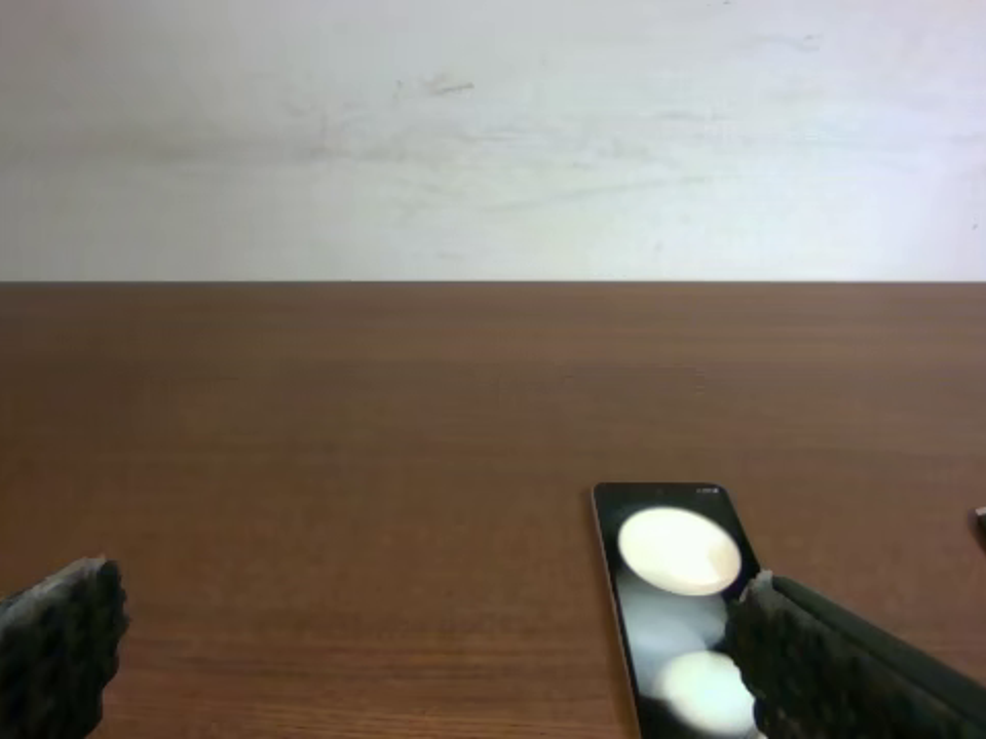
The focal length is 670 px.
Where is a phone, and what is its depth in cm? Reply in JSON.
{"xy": [676, 551], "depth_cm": 32.4}
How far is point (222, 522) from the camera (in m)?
0.358
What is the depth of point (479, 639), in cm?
28.8
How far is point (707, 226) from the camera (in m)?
0.583
